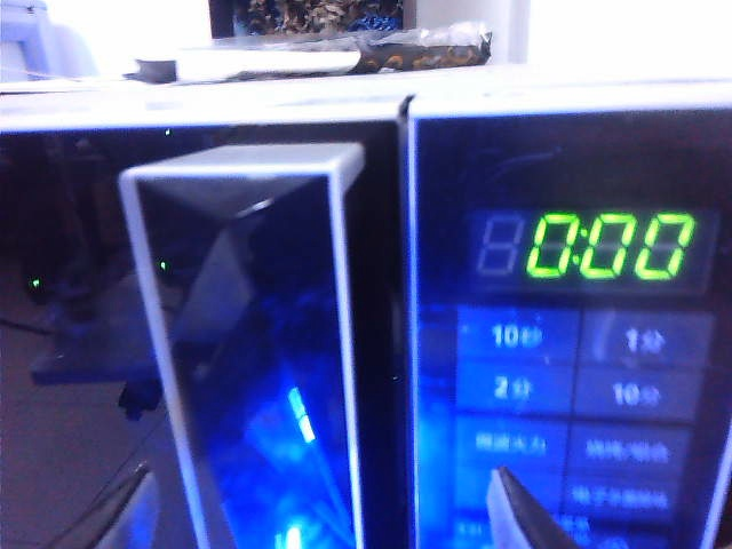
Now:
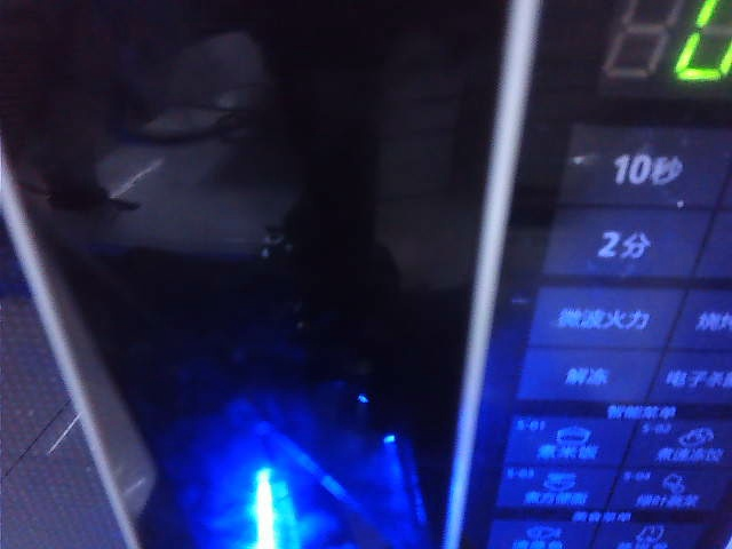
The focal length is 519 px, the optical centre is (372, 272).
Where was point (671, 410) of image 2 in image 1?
[584, 523]
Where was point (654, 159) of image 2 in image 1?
[520, 328]
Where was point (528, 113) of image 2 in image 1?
[425, 299]
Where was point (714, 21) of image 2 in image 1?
[546, 240]
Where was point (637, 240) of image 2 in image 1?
[522, 385]
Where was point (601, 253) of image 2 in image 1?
[497, 393]
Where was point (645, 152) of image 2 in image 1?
[513, 324]
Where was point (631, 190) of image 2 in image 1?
[508, 349]
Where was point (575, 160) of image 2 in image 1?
[464, 329]
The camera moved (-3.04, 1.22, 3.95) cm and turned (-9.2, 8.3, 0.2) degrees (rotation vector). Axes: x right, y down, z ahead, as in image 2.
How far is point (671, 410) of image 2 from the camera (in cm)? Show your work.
Same point in image 1: (584, 523)
Lens distortion: small
Without the rotation = (584, 523) rotated by (9.2, -8.3, -0.2) degrees = (492, 418)
Shift in x = 492 - 671 = -179 px
Pixels from centre = 492 - 372 = 120 px
Depth = (focal length * move right - pixels from centre * move ahead) / shift = (519 * (-3.04) - 120 * 3.95) / (-179) = (-1577.76 - 474) / (-179) = -2051.76 / (-179) = 11.5 cm
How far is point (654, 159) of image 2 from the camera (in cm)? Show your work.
Same point in image 1: (520, 328)
Lens distortion: small
Without the rotation = (520, 328) rotated by (9.2, -8.3, -0.2) degrees = (441, 243)
Shift in x = 441 - 654 = -213 px
Pixels from centre = 441 - 372 = 69 px
Depth = (focal length * move right - pixels from centre * move ahead) / shift = (519 * (-3.04) - 69 * 3.95) / (-213) = (-1577.76 - 272.55) / (-213) = -1850.31 / (-213) = 8.7 cm
